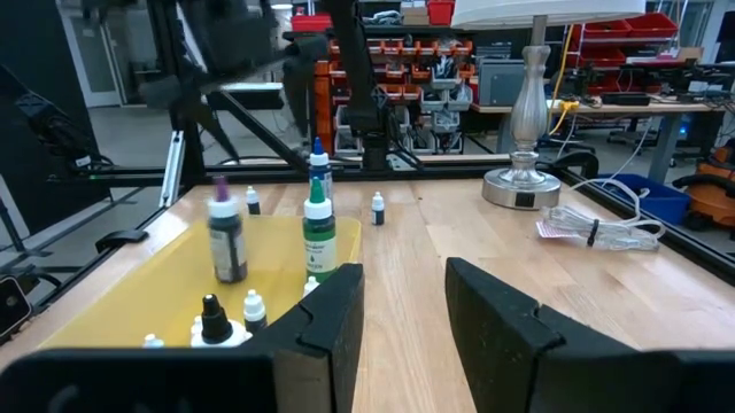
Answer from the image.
The distance from the fingertips to the green bottle at (319, 234) is 26 cm.
